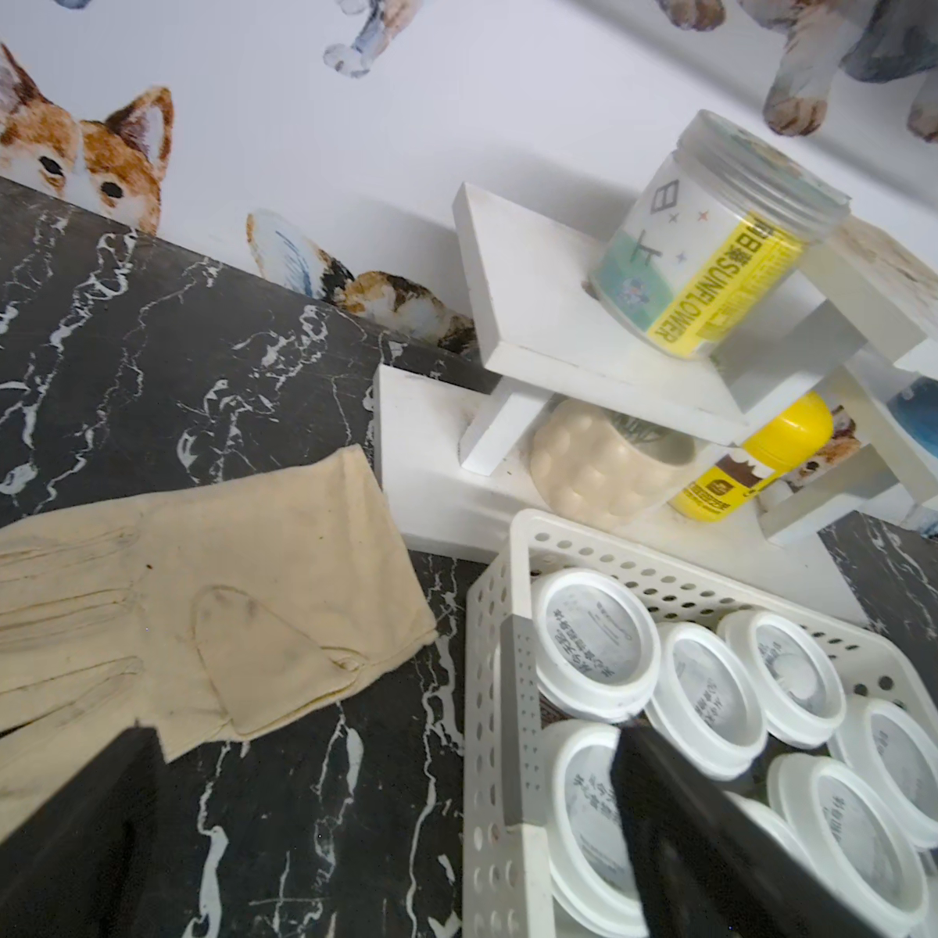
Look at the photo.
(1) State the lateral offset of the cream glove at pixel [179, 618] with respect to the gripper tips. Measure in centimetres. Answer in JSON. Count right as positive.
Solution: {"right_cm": -10.4}
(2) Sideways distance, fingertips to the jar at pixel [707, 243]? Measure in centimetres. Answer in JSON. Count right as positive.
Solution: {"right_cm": 14.8}
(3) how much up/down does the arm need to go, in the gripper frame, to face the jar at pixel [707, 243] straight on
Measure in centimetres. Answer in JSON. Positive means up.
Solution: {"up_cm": 6.1}
